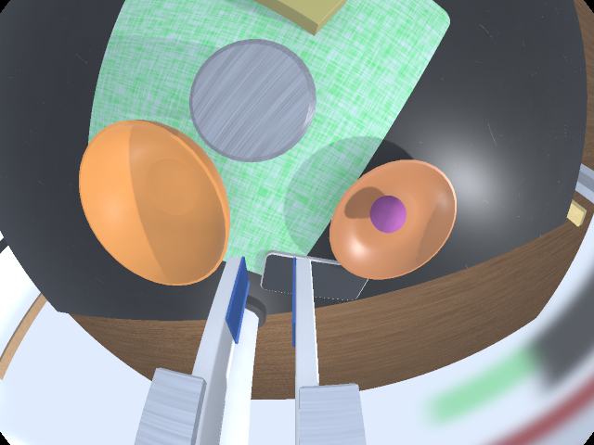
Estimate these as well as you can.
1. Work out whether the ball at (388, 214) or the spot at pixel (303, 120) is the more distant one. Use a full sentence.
Between the ball at (388, 214) and the spot at pixel (303, 120), the one lying at greater depth is the ball at (388, 214).
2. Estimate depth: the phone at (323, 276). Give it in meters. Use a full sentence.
The phone at (323, 276) lies at roughly 0.317 m from the camera.
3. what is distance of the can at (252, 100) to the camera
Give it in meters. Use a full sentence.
Measured from the camera, the can at (252, 100) is 0.108 m away.
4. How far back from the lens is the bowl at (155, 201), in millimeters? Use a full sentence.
Looking through the camera, the bowl at (155, 201) is about 255 mm away.
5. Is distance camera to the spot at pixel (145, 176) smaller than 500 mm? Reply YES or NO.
YES.
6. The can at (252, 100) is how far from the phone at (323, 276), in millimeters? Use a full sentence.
The phone at (323, 276) and the can at (252, 100) sit about 261 mm from each other.
